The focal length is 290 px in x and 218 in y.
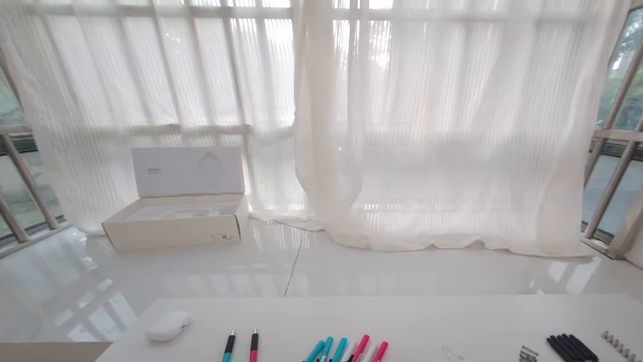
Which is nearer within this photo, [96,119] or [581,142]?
[581,142]

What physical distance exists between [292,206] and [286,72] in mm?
596

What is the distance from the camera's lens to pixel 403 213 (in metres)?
0.957

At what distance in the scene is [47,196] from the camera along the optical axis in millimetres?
1031

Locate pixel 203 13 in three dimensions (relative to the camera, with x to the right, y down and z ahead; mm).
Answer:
(-319, -613, 895)

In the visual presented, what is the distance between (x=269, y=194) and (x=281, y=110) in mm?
393

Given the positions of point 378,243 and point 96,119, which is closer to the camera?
point 378,243

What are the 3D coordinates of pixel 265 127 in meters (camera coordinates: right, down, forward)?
(-0.177, -0.230, 1.002)

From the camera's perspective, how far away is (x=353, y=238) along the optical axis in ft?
2.722

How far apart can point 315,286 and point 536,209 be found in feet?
3.027

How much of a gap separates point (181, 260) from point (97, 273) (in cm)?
28.8

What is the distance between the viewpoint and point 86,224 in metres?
1.058

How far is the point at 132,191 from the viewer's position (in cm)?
108.8

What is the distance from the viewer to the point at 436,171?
925 mm

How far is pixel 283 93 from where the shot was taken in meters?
0.962

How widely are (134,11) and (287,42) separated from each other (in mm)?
408

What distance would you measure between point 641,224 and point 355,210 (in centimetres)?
77.9

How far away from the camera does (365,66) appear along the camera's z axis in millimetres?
847

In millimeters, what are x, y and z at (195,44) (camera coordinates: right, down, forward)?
(-361, -524, 936)

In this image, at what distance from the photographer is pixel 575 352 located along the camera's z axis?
1.185 feet

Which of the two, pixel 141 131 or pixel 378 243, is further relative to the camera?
pixel 141 131
